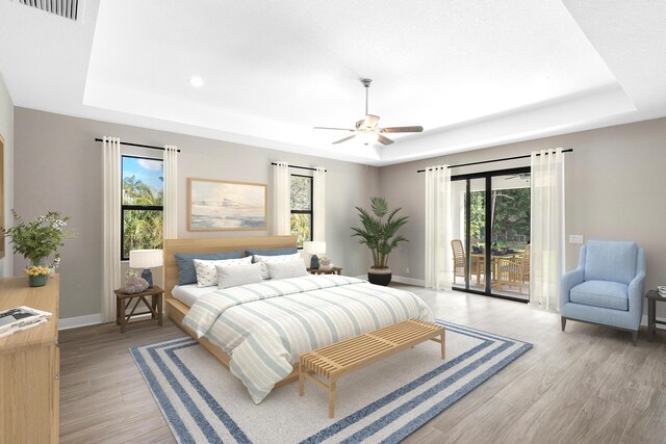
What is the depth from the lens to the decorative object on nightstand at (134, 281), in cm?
411.7
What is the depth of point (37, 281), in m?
2.670
